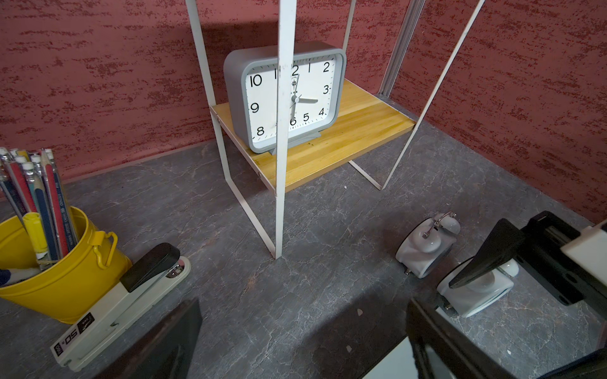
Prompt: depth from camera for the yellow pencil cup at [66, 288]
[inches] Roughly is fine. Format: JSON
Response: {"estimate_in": 9}

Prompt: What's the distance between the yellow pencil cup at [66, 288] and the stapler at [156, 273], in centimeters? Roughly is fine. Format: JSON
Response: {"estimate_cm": 8}

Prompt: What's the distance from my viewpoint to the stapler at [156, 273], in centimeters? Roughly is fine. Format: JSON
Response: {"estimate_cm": 28}

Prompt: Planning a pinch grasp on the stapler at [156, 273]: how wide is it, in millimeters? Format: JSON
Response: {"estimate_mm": 52}

